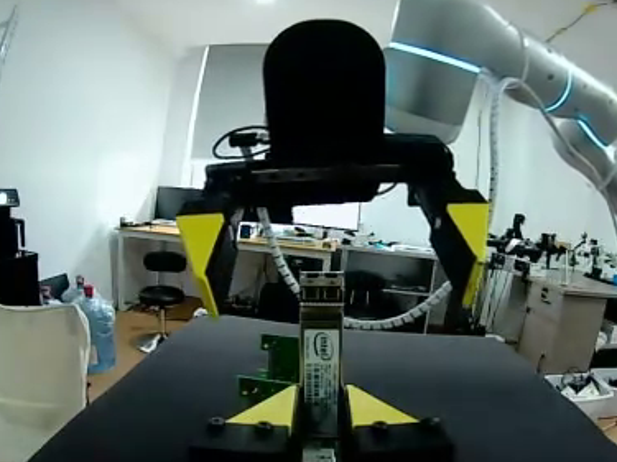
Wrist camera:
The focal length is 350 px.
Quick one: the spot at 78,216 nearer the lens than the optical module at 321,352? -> Nope.
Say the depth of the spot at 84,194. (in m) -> About 2.173m.
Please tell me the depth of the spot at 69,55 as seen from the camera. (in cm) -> Estimated at 172.9cm.
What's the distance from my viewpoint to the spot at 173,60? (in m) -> Its depth is about 3.091m.
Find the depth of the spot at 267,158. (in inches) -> That's 7.9in.
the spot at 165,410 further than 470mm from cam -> Nope.
